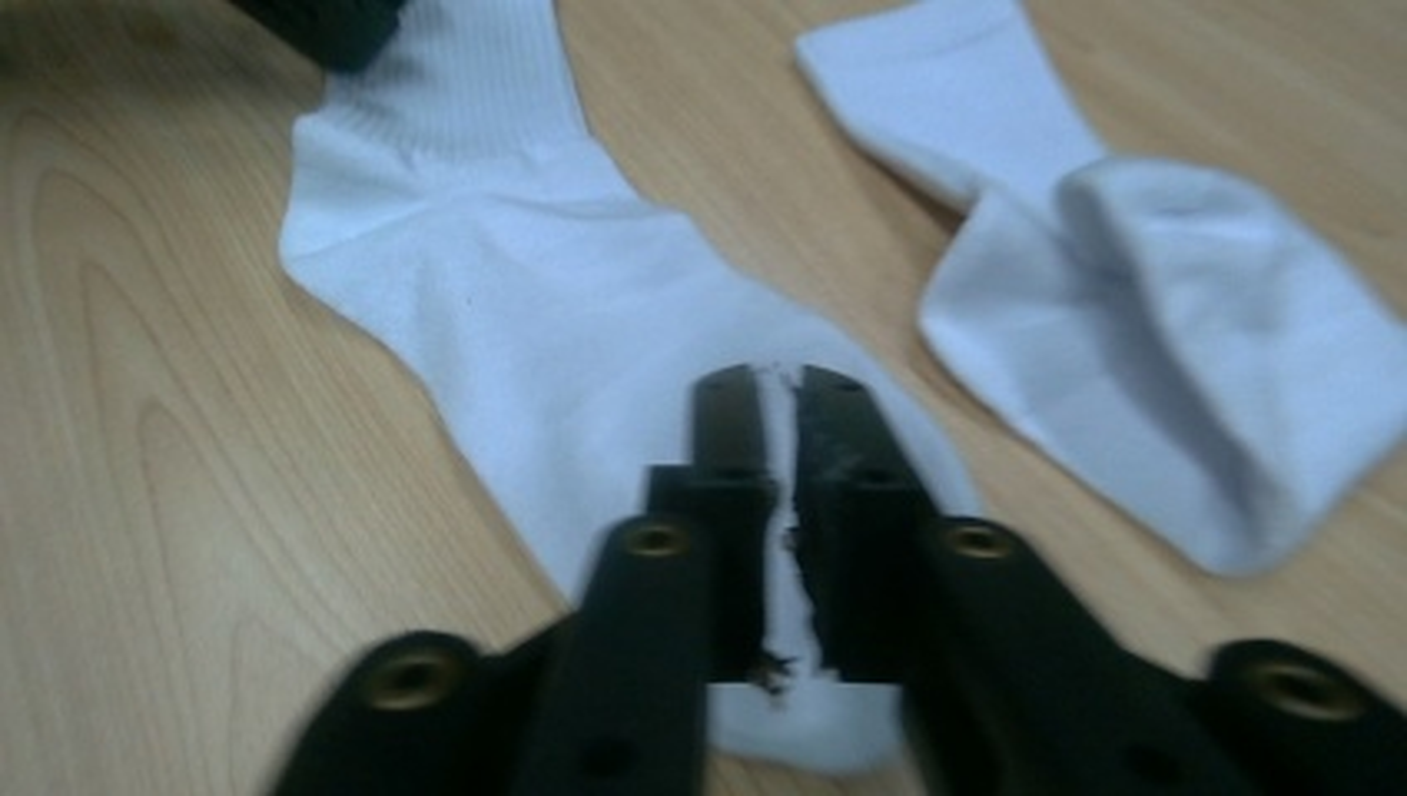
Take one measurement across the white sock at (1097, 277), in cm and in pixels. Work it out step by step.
Actual span ≈ 18.0 cm
Endpoints: (799, 49), (1354, 475)
Apparent span = √((1354 - 799)² + (475 - 49)²) = 700 px
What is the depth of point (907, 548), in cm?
7.7
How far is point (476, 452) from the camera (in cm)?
15.8
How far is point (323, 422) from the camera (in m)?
0.161
